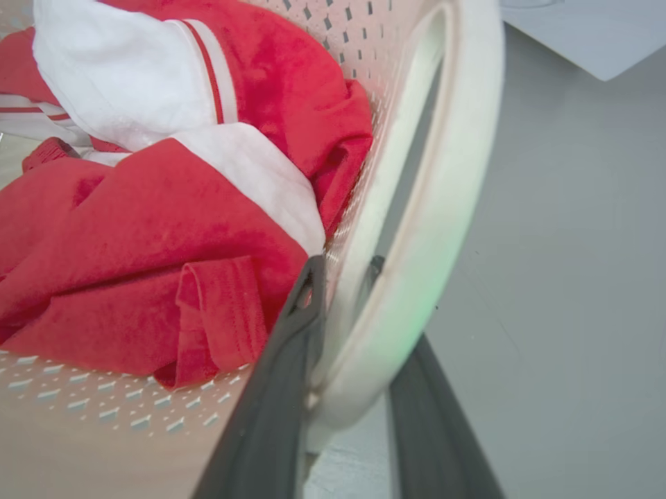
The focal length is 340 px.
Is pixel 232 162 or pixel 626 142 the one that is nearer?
pixel 232 162

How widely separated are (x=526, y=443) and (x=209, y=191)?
12.46 inches

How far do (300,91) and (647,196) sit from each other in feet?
1.058

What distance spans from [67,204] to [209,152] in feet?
0.264

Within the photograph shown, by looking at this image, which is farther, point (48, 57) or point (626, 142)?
point (626, 142)

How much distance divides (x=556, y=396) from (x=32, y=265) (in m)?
0.379

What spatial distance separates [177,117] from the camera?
21.5 cm

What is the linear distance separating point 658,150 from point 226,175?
14.98 inches

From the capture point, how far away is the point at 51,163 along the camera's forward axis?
0.203 metres

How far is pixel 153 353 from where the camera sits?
188 millimetres

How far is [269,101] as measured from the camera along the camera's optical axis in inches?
8.97

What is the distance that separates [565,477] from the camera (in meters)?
0.277

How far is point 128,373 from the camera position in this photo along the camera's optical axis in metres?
0.189

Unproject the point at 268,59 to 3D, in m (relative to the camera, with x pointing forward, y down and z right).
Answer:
(0.223, -0.126, -0.042)

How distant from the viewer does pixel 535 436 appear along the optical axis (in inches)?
11.05

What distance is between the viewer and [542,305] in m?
0.287

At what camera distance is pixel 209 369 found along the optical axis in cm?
18.8

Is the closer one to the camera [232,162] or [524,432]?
[232,162]

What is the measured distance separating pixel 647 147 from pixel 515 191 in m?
0.139

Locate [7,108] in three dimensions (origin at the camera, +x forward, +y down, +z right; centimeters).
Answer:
(24.6, -10.5, -24.2)

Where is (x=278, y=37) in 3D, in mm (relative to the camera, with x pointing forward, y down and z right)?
(218, -138, -35)
